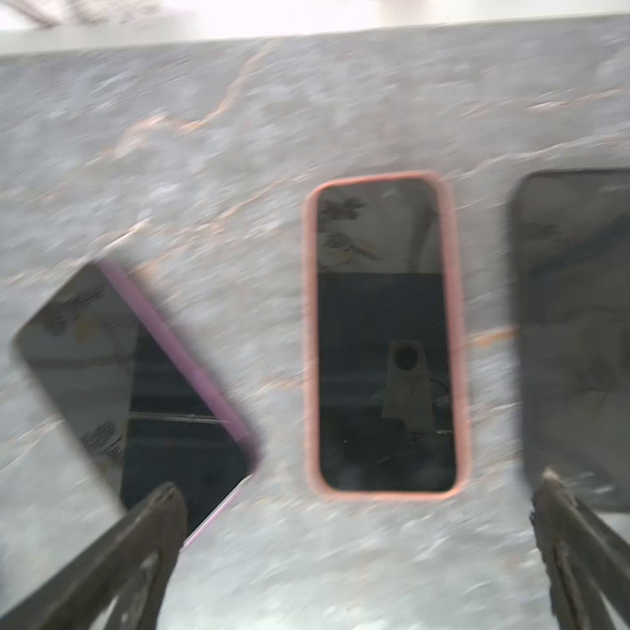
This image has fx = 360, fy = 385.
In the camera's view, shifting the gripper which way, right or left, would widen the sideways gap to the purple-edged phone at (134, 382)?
Right.

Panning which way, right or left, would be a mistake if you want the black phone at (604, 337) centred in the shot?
Left.

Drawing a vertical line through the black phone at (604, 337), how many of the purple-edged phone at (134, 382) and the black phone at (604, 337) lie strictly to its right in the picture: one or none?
None.

